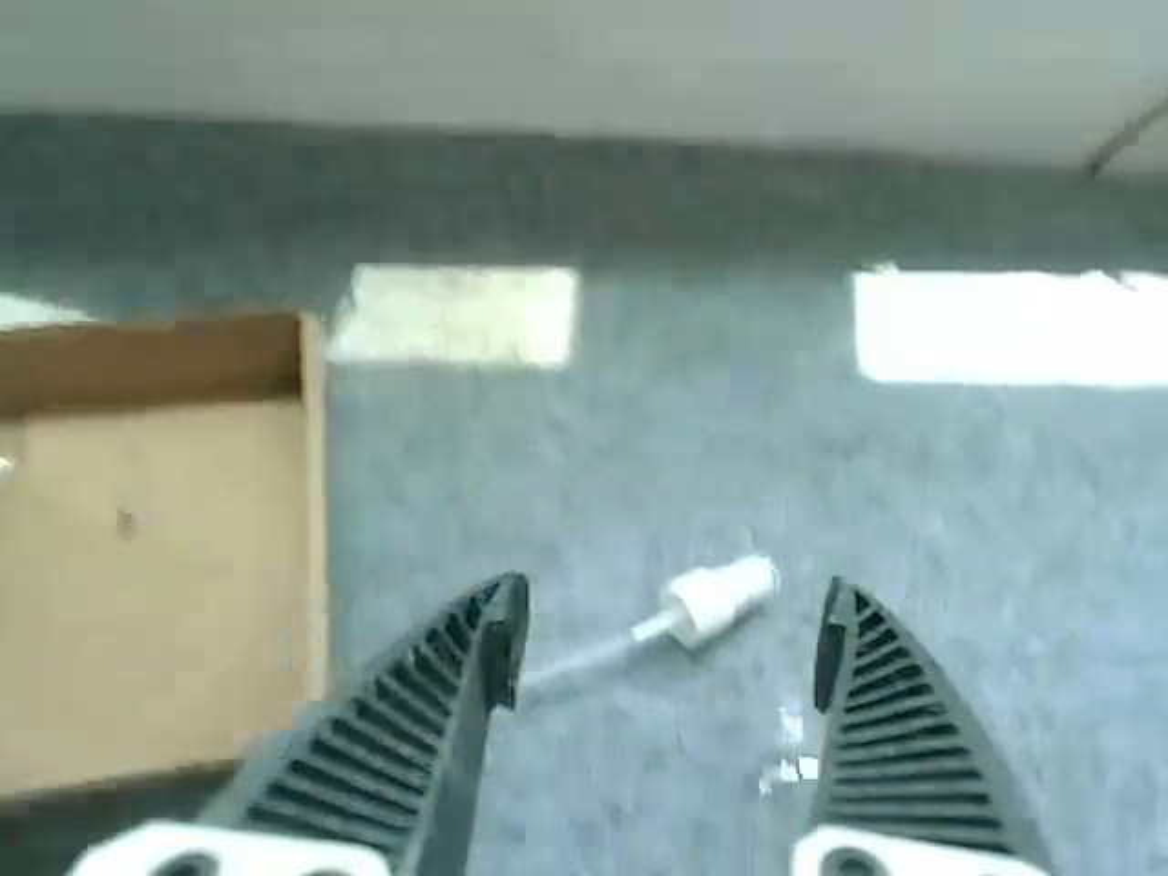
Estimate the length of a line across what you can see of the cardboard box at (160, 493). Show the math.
Physical size ≈ 14.8 cm
Opposite edges: (158, 325), (165, 772)
Size in pixels = √((165 - 158)² + (772 - 325)²) = 447 px
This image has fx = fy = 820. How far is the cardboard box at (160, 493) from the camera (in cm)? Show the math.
Depth = focal length × physical size / size in pixels = 820 × 14.8 / 447 = 27.1 cm
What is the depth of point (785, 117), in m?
0.44
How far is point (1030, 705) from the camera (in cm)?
29.4
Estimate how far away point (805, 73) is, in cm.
42.0
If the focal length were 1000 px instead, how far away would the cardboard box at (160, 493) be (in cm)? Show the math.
Depth = focal length × physical size / size in pixels = 1000 × 14.8 / 447 = 33.1 cm
